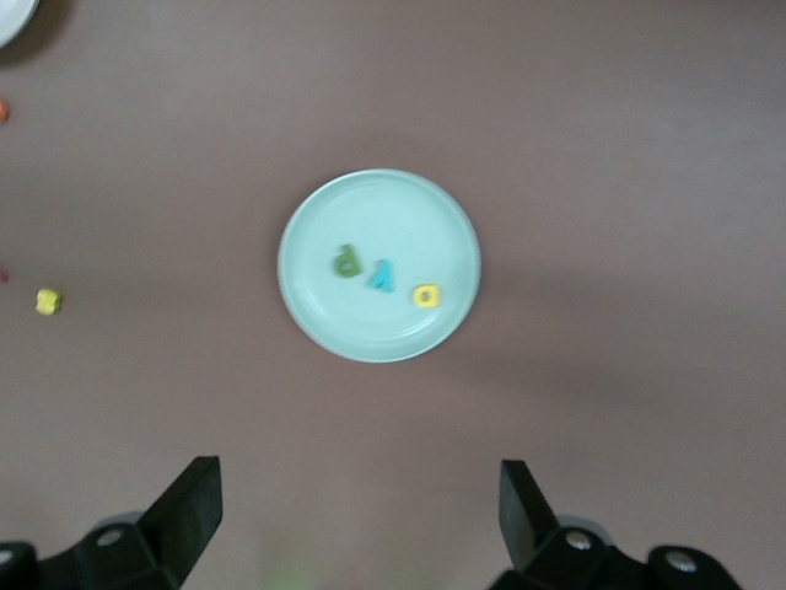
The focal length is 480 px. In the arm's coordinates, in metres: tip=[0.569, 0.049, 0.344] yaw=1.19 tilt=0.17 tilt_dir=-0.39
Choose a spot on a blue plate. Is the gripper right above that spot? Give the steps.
Blue plate: at (381, 252)
Where the gripper would land: (382, 262)
Offset right in the image ~ -0.002 m
Offset up in the image ~ 0.010 m
Image right, in the arm's axes = (cos(yaw), sin(yaw)) = (cos(1.19), sin(1.19)) = (0.372, 0.928)
Image up, in the arm's axes = (-sin(yaw), cos(yaw)) = (-0.928, 0.372)
Move = offset right * image right + offset up * image up = -0.002 * (0.372, 0.928) + 0.010 * (-0.928, 0.372) = (-0.010, 0.002) m
Goal = tip + move = (0.569, 0.049) + (-0.010, 0.002) = (0.559, 0.051) m
Length of the move = sqrt((-0.010)**2 + 0.002**2) = 0.010 m
Lined up (within 0.02 m)? 0.010 < 0.02, so yes
